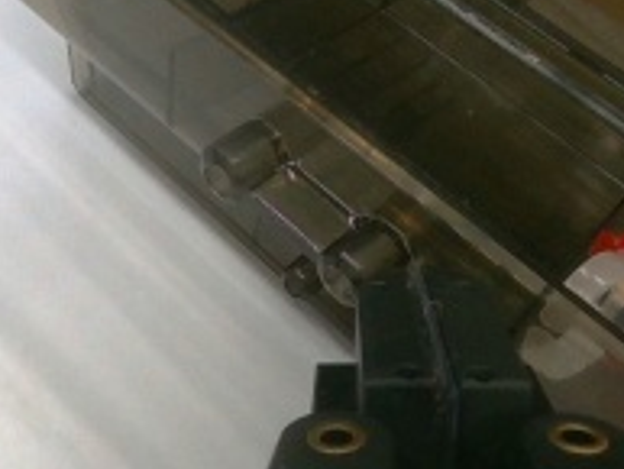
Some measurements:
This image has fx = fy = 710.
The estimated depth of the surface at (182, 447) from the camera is 16.9 cm.
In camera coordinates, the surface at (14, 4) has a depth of 25.0 cm.
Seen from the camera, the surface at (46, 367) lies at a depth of 17.6 cm.
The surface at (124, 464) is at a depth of 16.5 cm.
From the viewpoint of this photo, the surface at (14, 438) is 16.4 cm away.
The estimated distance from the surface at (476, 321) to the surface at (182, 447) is 10.5 cm.
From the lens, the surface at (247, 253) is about 20.5 cm away.
